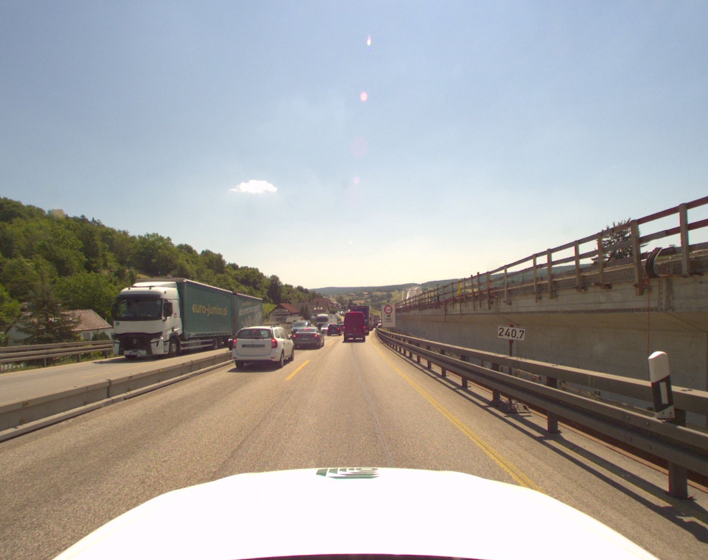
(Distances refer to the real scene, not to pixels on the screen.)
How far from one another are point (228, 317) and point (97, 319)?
4657 centimetres

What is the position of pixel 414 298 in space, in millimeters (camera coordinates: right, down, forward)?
(6609, 2154, 42197)

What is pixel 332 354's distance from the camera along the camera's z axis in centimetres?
1933

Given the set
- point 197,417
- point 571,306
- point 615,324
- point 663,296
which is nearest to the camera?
point 197,417

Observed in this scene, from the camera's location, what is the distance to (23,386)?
9.57m

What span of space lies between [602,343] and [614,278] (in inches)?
119

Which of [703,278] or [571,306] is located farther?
[571,306]

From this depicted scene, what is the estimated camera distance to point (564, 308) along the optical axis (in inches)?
529

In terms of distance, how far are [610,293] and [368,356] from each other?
10027mm

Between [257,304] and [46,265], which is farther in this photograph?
[46,265]

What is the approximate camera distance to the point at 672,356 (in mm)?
10256

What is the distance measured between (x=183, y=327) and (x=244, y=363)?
8563 mm

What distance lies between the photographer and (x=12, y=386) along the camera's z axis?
9769mm

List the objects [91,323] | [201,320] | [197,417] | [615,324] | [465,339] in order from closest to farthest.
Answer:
[197,417] → [615,324] → [201,320] → [465,339] → [91,323]

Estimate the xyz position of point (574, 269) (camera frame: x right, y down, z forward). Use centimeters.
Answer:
(713, -27, 1263)

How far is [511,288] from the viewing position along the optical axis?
57.8ft

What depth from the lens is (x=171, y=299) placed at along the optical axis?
18.7m

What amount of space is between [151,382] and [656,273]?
12.3 meters

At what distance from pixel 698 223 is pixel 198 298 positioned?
68.9 ft

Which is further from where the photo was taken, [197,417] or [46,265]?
[46,265]

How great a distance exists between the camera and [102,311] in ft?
221

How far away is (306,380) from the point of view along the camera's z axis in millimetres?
10152

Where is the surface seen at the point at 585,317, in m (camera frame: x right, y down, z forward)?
(7.68, 1.30, 12.82)
